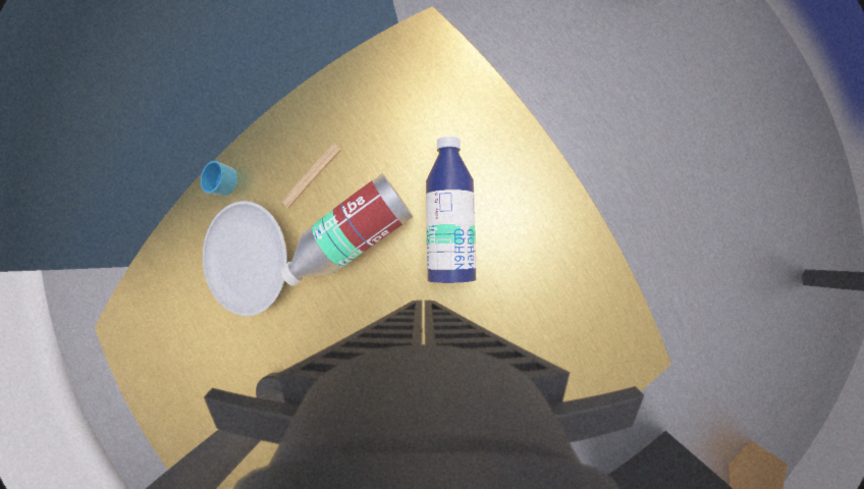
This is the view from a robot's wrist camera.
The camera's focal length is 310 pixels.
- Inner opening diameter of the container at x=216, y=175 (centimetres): 5 cm
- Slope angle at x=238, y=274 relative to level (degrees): 0°
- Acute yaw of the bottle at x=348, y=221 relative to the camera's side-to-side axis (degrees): 34°
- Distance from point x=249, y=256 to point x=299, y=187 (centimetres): 13 cm
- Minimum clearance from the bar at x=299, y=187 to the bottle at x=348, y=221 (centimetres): 6 cm
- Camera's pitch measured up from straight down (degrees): 4°
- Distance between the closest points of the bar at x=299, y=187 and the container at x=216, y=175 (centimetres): 10 cm
